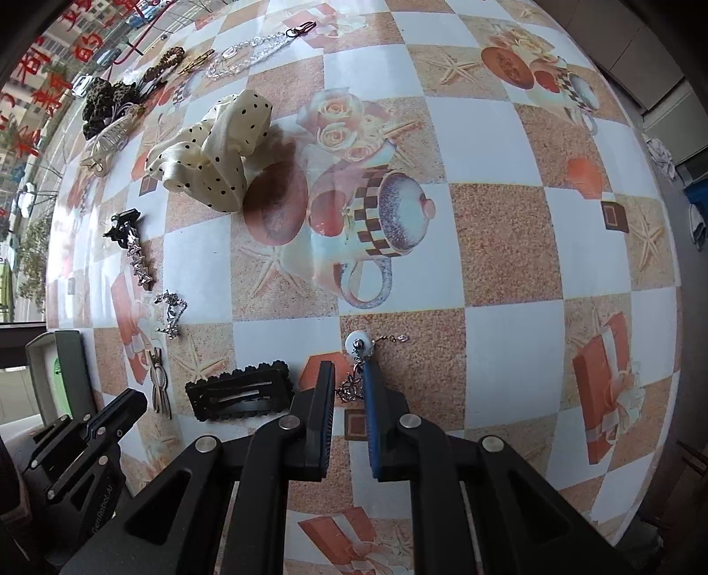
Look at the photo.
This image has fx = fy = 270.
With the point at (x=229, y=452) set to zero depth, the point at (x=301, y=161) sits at 8.1 centimetres.
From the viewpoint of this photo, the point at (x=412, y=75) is 13.3 centimetres away.
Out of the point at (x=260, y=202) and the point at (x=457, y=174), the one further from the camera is the point at (x=260, y=202).
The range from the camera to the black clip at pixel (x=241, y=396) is 14.5 centimetres.
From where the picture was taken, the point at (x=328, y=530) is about 14.0 centimetres away.
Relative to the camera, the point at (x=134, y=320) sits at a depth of 17.0 centimetres.
